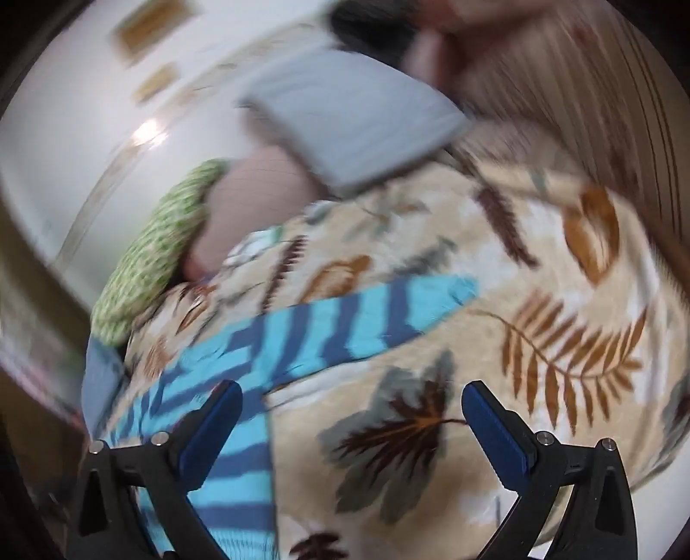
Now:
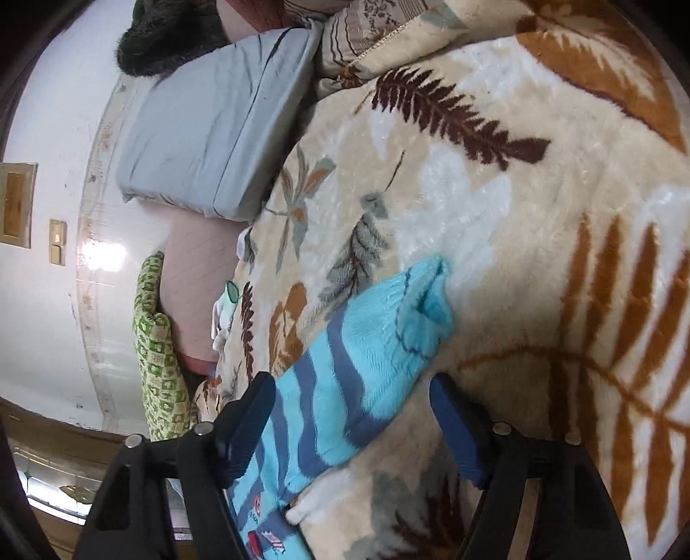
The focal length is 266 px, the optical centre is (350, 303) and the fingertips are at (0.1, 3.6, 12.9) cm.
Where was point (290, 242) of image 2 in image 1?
[367, 231]
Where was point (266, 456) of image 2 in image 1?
[266, 349]
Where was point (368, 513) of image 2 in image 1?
[370, 394]
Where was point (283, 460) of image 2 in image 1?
[291, 352]
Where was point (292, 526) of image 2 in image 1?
[270, 405]
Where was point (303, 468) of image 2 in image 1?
[322, 357]
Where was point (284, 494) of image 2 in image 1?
[280, 377]
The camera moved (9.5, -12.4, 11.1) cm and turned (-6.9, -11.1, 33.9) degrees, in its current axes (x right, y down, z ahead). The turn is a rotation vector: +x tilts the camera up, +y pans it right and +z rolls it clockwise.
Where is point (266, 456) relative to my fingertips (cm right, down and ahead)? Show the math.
In image 1: (266, 349)
Lens distortion: too large to triangulate
Estimated depth ~ 26.9 cm
Right of the camera ~ -10.0 cm
Down from the camera ~ 18.3 cm
Offset = (right, down, depth) - fingertips = (-10.0, 18.3, 26.9) - (0.1, 3.6, 12.9) = (-10.1, 14.7, 14.0) cm
Between the fingers? no
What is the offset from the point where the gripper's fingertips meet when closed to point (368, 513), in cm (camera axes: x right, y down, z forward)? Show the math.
In image 1: (370, 394)
Lens distortion: too large to triangulate
Estimated depth ~ 14.4 cm
Right of the camera ~ 1.3 cm
Down from the camera ~ 14.8 cm
Offset = (right, down, depth) - fingertips = (1.3, 14.8, 14.4) - (0.1, 3.6, 12.9) = (1.2, 11.2, 1.5) cm
Between the fingers? no
